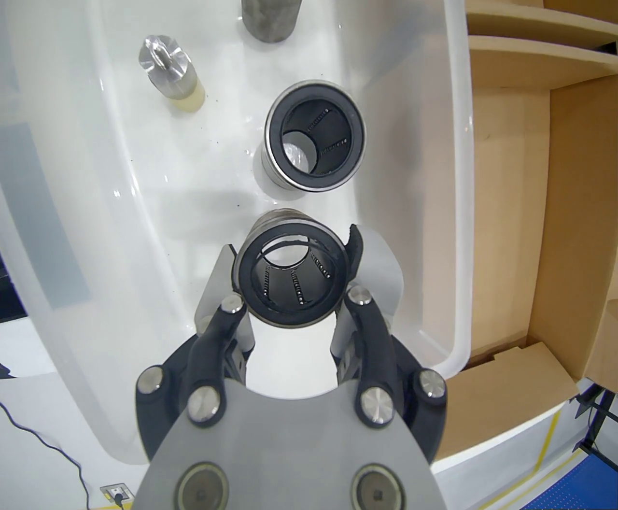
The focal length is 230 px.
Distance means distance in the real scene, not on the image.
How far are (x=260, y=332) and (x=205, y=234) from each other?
0.325 ft

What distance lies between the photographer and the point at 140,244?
17.5 cm

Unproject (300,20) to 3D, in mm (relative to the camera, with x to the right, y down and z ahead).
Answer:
(0, -163, 158)

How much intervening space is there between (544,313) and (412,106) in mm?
313

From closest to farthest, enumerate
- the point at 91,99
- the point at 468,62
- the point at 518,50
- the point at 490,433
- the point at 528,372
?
1. the point at 468,62
2. the point at 518,50
3. the point at 91,99
4. the point at 490,433
5. the point at 528,372

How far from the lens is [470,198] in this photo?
3.95 inches

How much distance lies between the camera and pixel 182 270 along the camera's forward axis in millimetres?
185

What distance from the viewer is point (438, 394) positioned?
65mm

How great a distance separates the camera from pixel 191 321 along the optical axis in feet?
0.645

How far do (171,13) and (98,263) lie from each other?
0.186 m

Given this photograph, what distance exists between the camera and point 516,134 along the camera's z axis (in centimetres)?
20.4

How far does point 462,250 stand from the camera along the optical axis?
0.107m

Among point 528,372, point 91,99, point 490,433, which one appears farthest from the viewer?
point 528,372

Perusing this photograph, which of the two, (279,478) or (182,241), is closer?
(279,478)

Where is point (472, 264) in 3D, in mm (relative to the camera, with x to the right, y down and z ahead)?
(84, 9, 109)

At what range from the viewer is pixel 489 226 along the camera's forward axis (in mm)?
223

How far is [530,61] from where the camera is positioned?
0.441 ft

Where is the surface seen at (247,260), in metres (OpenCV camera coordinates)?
(-0.024, 0.006, 0.103)

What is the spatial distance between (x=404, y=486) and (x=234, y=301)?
0.072 meters

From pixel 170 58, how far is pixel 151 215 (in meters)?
0.105

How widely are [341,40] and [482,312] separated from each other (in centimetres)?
29.7

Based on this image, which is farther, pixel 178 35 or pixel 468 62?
pixel 178 35

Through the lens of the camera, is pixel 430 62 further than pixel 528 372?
No
